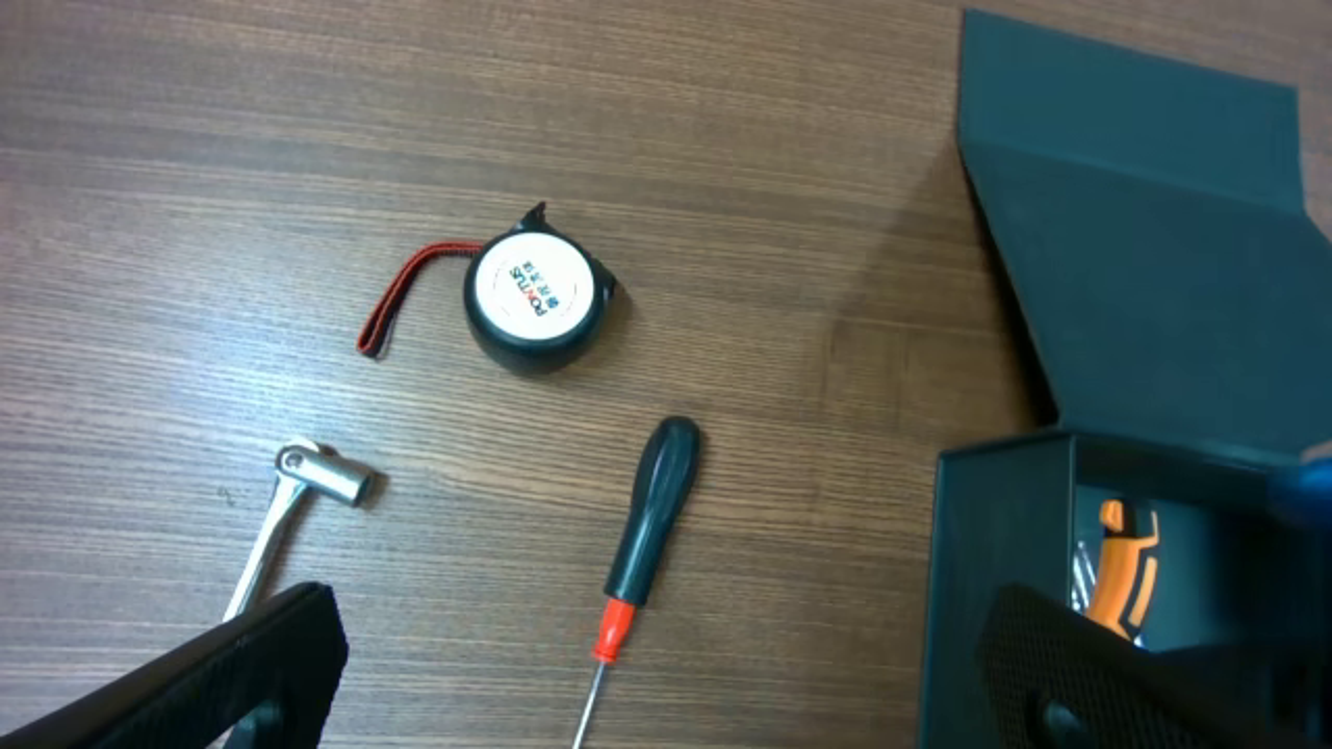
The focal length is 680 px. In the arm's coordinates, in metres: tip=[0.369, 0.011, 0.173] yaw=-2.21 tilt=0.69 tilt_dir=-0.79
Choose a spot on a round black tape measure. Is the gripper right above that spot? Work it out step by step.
Round black tape measure: at (538, 288)
Spot straight below the gripper: (609, 561)
Offset right in the image ≈ -0.031 m
Offset up in the image ≈ 0.102 m
Image right, in the arm's axes = (cos(yaw), sin(yaw)) = (cos(-2.21), sin(-2.21)) = (-0.597, -0.803)
Image up, in the arm's axes = (-sin(yaw), cos(yaw)) = (0.803, -0.597)
Move = offset right × image right + offset up × image up = -0.031 × (-0.597, -0.803) + 0.102 × (0.803, -0.597) = (0.100, -0.036) m
New position = tip + move = (0.369, 0.011) + (0.100, -0.036) = (0.469, -0.025) m
Distance to move = √(0.100² + (-0.036)²) = 0.106 m
Lined up (within 0.02 m)? 0.106 ≥ 0.02, so no
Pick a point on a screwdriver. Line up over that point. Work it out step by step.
Screwdriver: at (669, 465)
Spot straight below the gripper: (609, 561)
Offset right in the image ≈ 0.023 m
Offset up in the image ≈ 0.038 m
Image right, in the arm's axes = (cos(yaw), sin(yaw)) = (cos(-2.21), sin(-2.21)) = (-0.597, -0.803)
Image up, in the arm's axes = (-sin(yaw), cos(yaw)) = (0.803, -0.597)
Move = offset right × image right + offset up × image up = 0.023 × (-0.597, -0.803) + 0.038 × (0.803, -0.597) = (0.017, -0.041) m
New position = tip + move = (0.369, 0.011) + (0.017, -0.041) = (0.386, -0.030) m
Distance to move = √(0.017² + (-0.041)²) = 0.044 m
Already lined up (within 0.02 m)? 0.044 ≥ 0.02, so no
